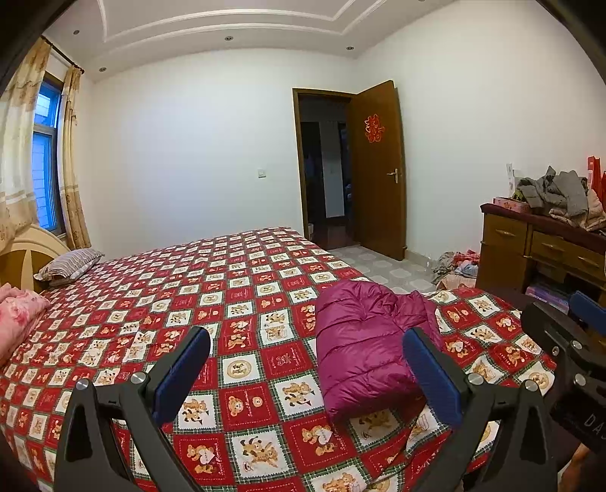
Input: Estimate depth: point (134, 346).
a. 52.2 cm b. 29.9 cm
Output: a. 52.2 cm
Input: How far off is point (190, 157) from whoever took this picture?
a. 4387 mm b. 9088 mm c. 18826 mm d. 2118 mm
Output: d. 2118 mm
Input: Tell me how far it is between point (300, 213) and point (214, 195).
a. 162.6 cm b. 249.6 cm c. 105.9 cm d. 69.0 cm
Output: c. 105.9 cm
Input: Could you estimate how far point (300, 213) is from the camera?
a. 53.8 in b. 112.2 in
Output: b. 112.2 in
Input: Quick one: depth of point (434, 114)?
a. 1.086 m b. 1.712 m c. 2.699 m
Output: b. 1.712 m
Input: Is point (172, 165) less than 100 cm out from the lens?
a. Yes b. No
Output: b. No
